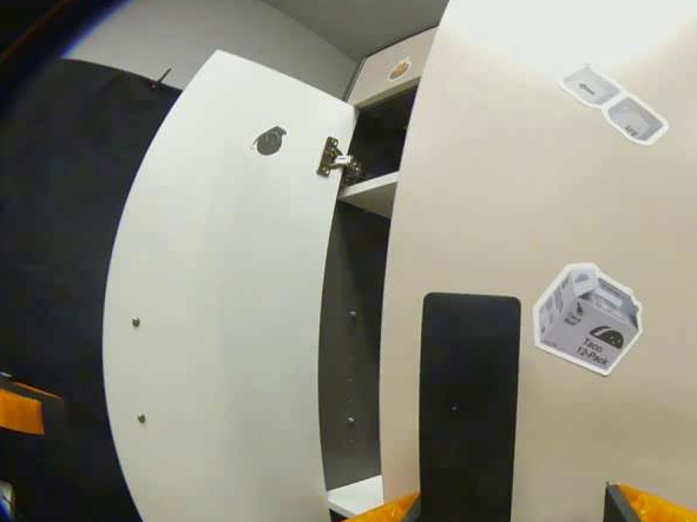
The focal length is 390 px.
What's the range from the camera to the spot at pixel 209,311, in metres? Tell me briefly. Maybe 0.382 m.
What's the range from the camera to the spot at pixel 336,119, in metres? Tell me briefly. Maybe 0.514 m.
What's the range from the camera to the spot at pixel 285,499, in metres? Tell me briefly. Maybe 0.371 m.
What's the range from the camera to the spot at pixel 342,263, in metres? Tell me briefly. Maybe 0.508 m.
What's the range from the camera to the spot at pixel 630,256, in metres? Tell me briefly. Maybe 0.137 m.
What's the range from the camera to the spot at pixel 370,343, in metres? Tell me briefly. Maybe 0.523 m.
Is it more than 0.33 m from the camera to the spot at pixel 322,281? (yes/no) yes
